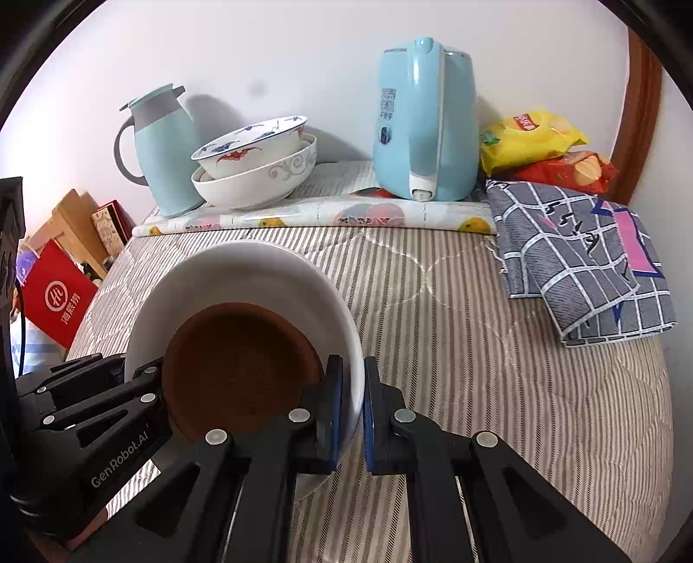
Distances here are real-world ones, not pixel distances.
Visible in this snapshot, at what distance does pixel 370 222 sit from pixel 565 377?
26.1cm

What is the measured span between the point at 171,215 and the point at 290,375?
447 millimetres

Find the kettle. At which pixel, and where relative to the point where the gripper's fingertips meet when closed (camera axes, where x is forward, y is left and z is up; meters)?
(425, 126), offset (0.063, -0.063, 0.183)

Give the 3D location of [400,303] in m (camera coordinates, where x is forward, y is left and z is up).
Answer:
(0.245, -0.045, -0.008)

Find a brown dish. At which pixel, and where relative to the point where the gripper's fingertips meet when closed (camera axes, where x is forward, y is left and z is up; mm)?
(238, 368), offset (-14, 55, 1)

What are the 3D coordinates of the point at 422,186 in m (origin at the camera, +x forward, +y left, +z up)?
(0.283, -0.081, 0.126)

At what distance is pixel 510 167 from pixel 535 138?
0.203 feet

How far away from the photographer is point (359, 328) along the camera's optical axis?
9.15 inches

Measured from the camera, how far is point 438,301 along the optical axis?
0.240 meters

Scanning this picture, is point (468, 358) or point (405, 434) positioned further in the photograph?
point (468, 358)

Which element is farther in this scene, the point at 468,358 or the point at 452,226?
the point at 452,226

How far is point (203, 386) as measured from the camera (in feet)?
0.346

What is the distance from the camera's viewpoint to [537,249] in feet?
0.627

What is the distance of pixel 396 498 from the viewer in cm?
14.7

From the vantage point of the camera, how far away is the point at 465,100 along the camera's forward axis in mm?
220

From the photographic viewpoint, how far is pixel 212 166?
0.922ft

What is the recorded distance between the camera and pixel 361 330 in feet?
0.759

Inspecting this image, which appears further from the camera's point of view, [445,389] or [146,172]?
[146,172]

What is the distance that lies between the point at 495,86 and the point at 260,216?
0.415 meters
